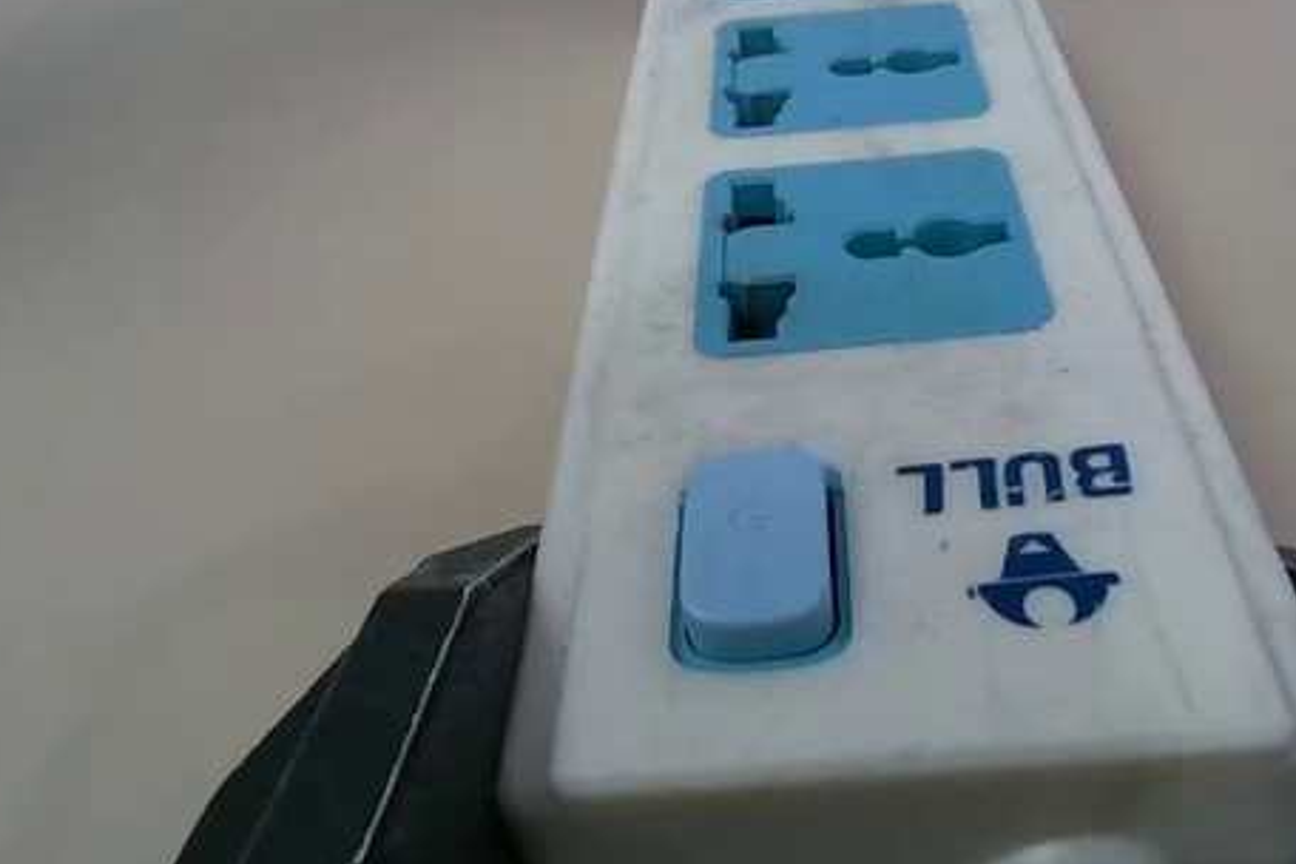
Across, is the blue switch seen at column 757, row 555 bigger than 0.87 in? No.
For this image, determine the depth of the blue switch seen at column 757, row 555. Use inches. 3 in.
